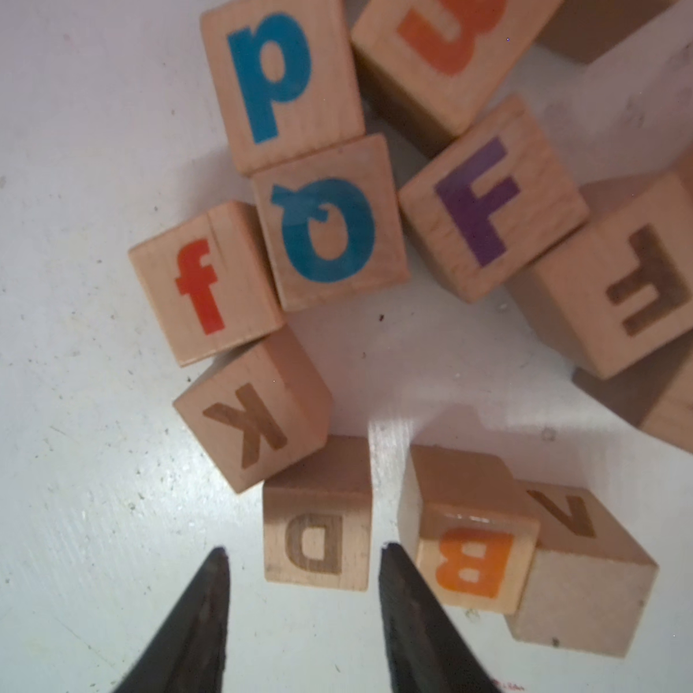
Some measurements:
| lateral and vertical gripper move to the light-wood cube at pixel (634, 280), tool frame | right 7 centimetres, up 6 centimetres |
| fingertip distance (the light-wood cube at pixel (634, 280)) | 9 centimetres |
